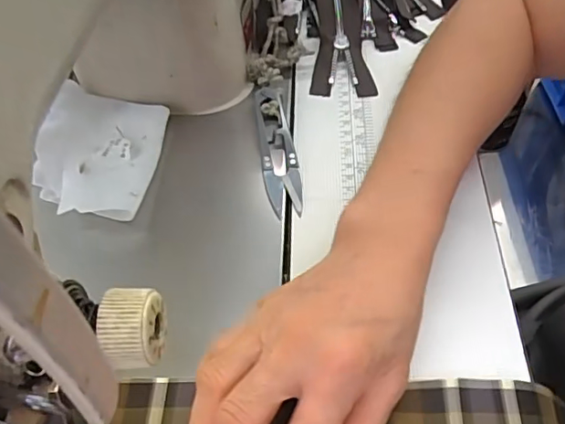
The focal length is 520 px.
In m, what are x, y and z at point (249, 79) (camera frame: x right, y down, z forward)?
(-0.022, -0.093, 0.390)

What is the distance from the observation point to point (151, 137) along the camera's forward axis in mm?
347

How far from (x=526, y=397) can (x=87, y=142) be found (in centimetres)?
29.5

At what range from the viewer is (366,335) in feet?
0.663

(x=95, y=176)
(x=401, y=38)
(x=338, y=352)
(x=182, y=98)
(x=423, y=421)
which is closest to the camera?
(x=338, y=352)

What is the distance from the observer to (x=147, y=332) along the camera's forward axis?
4.91 inches

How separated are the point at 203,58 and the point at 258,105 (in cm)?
4.5

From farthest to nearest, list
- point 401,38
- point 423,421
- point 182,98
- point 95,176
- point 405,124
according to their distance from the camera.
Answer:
point 401,38, point 182,98, point 95,176, point 405,124, point 423,421

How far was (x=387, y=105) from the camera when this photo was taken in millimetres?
369

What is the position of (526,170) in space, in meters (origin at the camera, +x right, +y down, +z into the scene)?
(0.322, -0.054, 0.675)

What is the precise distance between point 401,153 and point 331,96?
0.400 feet

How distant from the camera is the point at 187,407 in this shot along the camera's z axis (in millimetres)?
238

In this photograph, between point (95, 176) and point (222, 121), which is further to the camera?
point (222, 121)

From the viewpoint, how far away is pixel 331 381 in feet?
0.623

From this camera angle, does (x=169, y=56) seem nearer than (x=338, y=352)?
No

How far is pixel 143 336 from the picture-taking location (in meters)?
0.124

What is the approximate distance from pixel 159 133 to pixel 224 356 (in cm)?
18.2

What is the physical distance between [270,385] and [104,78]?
0.789 ft

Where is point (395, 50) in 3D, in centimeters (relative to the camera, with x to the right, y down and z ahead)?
(8.7, -12.0, 40.6)

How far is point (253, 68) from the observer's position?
38.1 cm

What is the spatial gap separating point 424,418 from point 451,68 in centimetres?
18.8

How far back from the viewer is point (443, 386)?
236 millimetres

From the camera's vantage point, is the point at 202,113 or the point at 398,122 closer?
the point at 398,122
